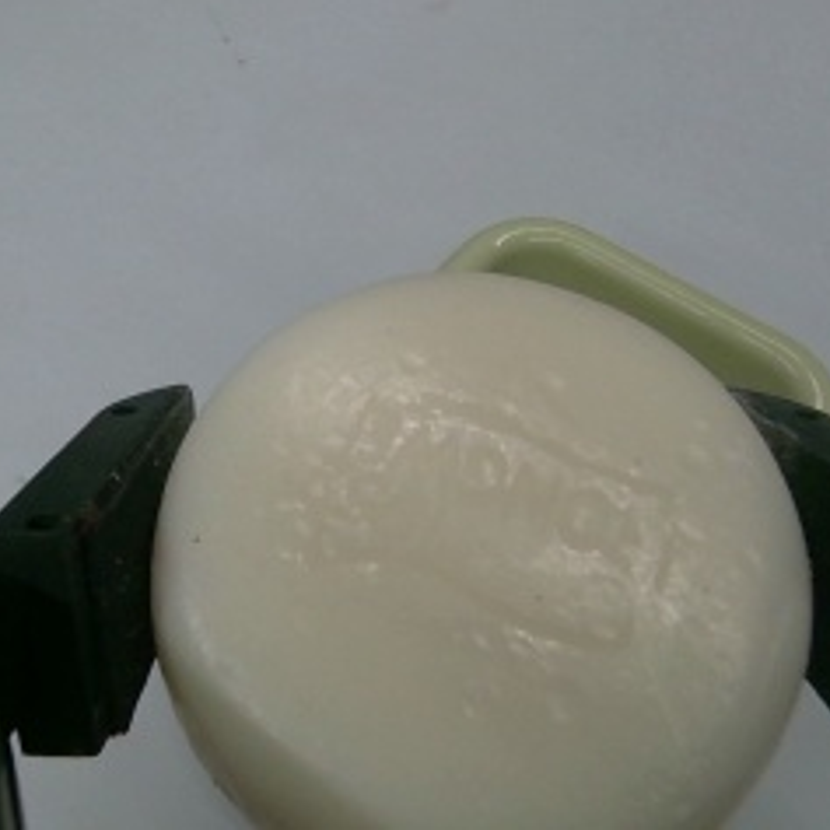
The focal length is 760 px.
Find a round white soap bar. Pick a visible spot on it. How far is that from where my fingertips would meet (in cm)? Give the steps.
Where the fingertips would meet: pixel (451, 453), depth ≈ 11.2 cm
Round white soap bar: pixel (481, 576), depth ≈ 6.6 cm
Forward = object depth - fingertip depth = 6.6 - 11.2 = -4.6 cm
Right of the fingertips ≈ -0.1 cm
Down from the fingertips ≈ 0.8 cm
Distance = sqrt(forward^2 + right^2 + down^2) = sqrt((-4.6)^2 + (-0.1)^2 + 0.8^2) = 4.7 cm
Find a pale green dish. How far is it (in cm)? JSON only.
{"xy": [544, 250], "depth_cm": 16.7}
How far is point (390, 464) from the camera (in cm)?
7.1
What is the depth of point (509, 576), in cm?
6.6
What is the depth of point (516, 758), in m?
0.061
